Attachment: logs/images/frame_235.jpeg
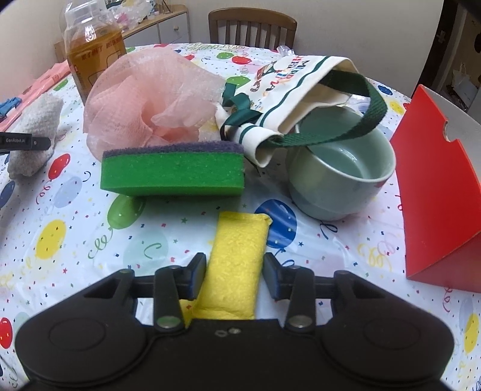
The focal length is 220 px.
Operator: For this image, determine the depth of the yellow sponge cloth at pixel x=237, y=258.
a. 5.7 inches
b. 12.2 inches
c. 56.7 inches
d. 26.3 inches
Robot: a
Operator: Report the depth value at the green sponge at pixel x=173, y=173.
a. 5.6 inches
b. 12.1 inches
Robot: a
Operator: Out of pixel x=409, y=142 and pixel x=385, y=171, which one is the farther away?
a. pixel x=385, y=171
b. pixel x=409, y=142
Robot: b
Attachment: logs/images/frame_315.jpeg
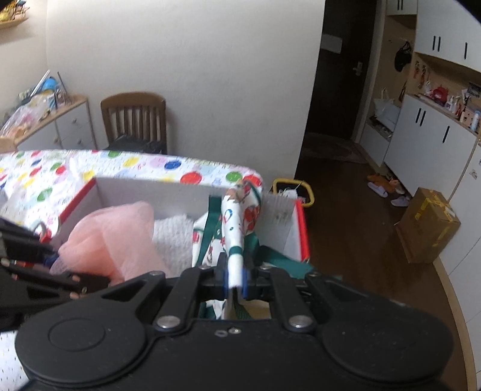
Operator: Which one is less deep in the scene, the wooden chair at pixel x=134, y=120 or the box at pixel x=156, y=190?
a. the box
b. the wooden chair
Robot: a
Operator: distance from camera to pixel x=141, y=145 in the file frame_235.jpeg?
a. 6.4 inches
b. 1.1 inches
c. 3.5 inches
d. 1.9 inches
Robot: a
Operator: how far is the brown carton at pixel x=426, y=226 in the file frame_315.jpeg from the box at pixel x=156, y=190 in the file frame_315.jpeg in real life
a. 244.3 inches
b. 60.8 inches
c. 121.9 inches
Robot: b
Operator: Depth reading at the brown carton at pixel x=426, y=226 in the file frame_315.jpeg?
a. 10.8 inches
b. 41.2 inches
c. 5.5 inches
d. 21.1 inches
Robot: b
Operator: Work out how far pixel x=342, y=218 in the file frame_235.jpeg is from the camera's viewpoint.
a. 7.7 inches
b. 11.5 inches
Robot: a
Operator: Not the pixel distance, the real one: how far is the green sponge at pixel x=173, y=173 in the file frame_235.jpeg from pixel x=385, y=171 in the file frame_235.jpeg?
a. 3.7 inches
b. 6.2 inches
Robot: b
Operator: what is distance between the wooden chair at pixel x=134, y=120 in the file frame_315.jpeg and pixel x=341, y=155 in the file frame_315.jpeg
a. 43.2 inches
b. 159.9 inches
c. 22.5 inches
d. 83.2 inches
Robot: d
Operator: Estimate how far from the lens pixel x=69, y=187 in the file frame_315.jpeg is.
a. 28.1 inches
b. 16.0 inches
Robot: b
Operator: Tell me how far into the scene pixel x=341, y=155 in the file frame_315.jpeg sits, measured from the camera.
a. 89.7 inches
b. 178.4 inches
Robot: a
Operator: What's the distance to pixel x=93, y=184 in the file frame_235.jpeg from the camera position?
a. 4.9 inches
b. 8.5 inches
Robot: b
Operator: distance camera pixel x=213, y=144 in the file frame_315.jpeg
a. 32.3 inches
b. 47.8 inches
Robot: b
